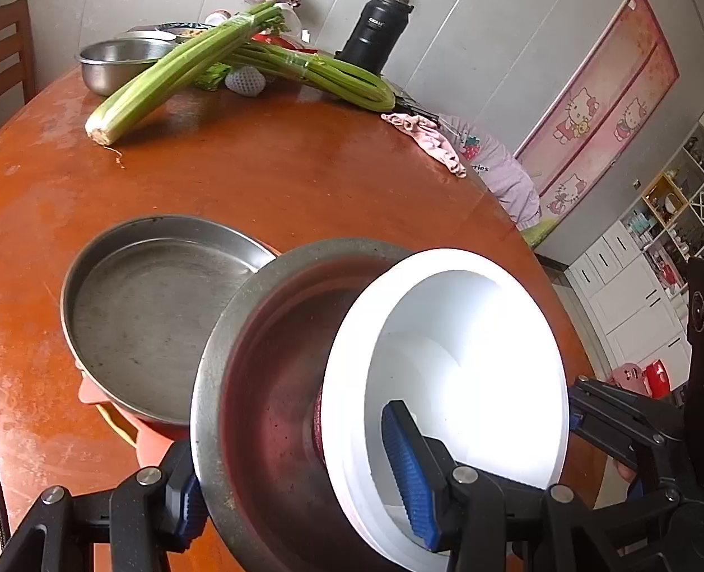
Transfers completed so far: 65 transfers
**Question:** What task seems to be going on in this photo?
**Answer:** The grippers seem to be tipping or moving one bowl over another on the table.

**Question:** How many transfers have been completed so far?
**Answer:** 65 transfers

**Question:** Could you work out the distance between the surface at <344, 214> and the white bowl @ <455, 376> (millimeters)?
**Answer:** Approx. 244 mm.

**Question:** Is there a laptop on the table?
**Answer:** No, there is no laptop on the table.

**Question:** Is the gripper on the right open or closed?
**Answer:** Closed on a rim

